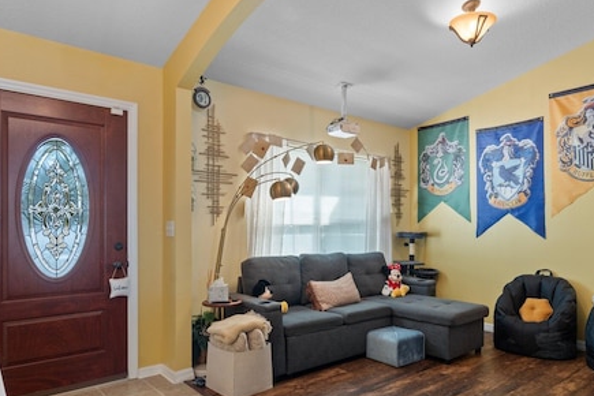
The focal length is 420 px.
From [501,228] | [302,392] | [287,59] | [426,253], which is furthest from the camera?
[426,253]

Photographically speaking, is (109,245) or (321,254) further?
(321,254)

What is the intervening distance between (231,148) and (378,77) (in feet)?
5.53

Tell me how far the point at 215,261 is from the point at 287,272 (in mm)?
716

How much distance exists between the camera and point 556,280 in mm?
4038

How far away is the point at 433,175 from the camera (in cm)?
558

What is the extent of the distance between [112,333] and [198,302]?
2.51ft

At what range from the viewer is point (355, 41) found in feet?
12.2

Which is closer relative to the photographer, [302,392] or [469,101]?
[302,392]

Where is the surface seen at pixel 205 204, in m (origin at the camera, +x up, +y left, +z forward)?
(-0.07, 0.85, 4.02)

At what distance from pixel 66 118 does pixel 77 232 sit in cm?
85

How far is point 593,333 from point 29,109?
4.86 m

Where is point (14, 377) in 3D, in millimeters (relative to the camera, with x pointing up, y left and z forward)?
(-1269, 1974, 2990)

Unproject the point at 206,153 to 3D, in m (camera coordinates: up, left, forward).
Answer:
(0.41, 0.84, 4.05)

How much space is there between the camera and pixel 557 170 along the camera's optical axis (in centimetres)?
428

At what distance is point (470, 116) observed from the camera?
5138 mm

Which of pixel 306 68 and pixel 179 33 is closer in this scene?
pixel 179 33

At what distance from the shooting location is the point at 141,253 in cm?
351

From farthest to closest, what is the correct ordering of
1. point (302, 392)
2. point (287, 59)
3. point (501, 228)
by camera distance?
point (501, 228) → point (287, 59) → point (302, 392)

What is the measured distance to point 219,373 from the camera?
10.2ft

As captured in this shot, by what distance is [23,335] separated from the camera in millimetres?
3026

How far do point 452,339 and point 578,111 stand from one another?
2693mm

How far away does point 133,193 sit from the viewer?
3495 mm
